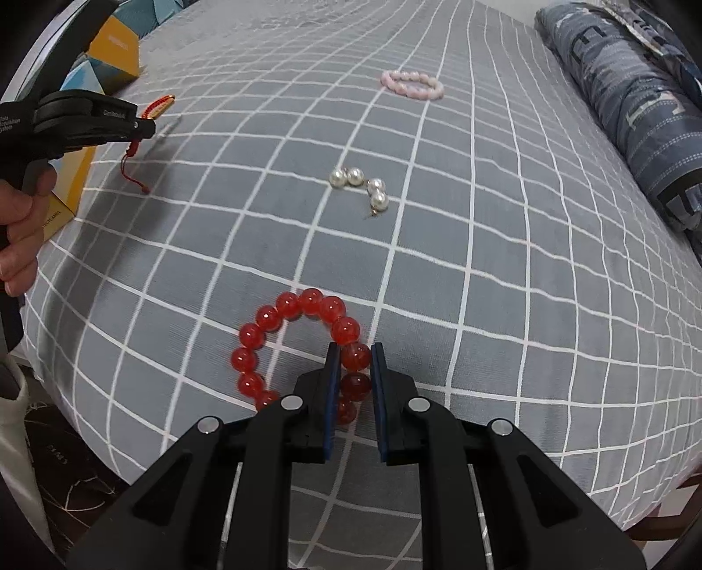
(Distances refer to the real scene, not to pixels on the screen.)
Prompt: How far is the point at (334, 317) away from the point at (281, 127)? No need to be exact.
Response: 0.17 metres.

Prompt: How far is the point at (173, 436) away from the point at (456, 150)? No need to be exact.
Response: 0.28 metres.

Prompt: How far is the point at (345, 126) away from the point at (491, 343)? No need to be exact.
Response: 0.19 metres.

Prompt: For this image, determine the depth of the point at (173, 436). No need to be exact.
Response: 0.10 metres.

Prompt: What distance is the point at (491, 343) from the camera at? No need to be exact.
Response: 0.14 metres.

